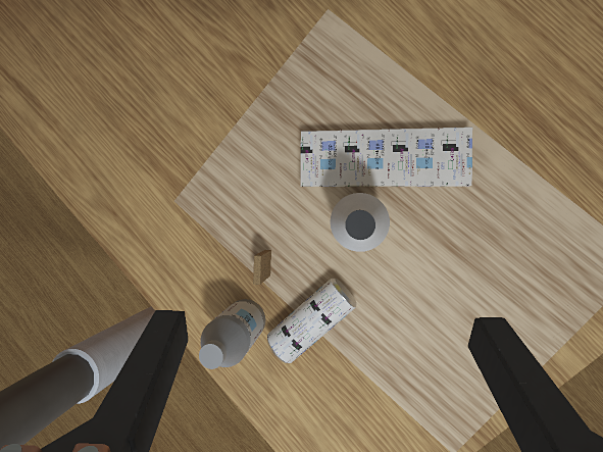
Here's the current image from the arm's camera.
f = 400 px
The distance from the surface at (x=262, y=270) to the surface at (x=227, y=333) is 9.9 cm.
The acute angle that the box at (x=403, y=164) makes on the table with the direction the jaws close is 1°.
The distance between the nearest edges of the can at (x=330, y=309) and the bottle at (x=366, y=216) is 5.9 cm.
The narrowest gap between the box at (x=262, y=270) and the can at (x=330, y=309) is 6.1 cm.
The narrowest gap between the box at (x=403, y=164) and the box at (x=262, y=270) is 10.8 cm.
